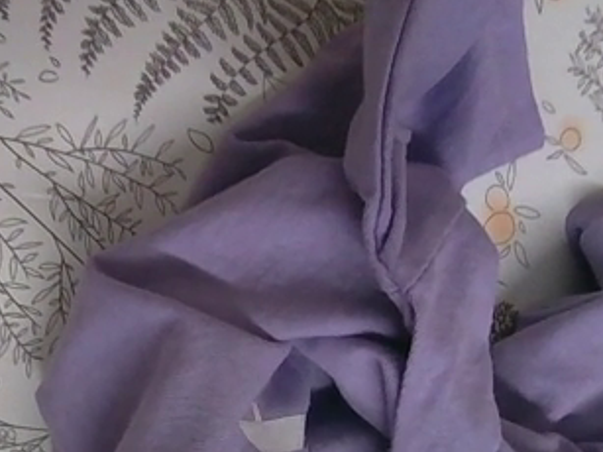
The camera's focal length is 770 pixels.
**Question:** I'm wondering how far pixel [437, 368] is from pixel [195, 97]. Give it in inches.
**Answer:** About 4.0 inches, straight-line.

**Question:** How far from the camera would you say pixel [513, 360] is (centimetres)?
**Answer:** Close to 24.8 centimetres.

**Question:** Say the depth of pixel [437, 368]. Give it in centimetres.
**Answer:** About 18.6 centimetres.

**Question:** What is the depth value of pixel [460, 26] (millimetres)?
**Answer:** Roughly 198 millimetres.

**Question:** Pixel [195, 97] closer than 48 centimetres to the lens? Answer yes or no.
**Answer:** yes

